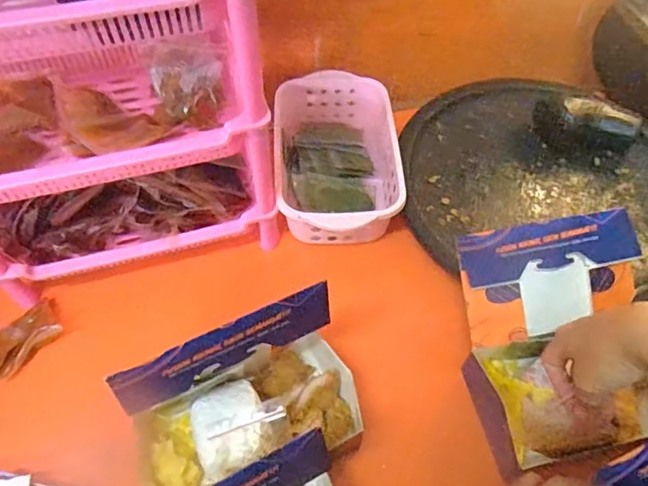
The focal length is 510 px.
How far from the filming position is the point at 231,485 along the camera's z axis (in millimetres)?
329

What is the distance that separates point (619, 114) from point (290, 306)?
49.0 cm

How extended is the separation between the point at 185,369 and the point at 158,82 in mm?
293

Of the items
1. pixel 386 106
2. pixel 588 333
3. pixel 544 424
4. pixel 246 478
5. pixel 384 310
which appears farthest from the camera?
pixel 386 106

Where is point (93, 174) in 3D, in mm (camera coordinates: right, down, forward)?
(-206, -61, 459)

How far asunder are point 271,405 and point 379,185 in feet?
1.029

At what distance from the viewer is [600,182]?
25.25 inches

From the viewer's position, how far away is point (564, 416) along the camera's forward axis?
1.500 feet

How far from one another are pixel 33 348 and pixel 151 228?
170 mm

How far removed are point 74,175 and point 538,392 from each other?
1.532 ft

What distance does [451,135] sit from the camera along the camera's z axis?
2.193ft

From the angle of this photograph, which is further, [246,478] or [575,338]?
[575,338]

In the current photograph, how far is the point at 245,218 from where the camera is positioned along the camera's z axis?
0.574 meters

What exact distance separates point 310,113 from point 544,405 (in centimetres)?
45.5

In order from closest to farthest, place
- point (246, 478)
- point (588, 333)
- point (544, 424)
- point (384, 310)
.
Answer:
1. point (246, 478)
2. point (588, 333)
3. point (544, 424)
4. point (384, 310)

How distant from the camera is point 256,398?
1.503 feet

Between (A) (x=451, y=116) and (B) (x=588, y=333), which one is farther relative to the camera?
(A) (x=451, y=116)

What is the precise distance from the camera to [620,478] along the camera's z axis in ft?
1.158

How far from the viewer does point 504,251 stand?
19.09 inches

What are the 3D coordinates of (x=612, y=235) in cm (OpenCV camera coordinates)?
(28.0, -0.7, 49.8)

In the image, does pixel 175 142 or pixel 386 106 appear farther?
pixel 386 106

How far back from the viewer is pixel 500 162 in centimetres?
66.0

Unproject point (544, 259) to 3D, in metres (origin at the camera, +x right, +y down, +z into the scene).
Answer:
(0.209, 0.016, 0.486)
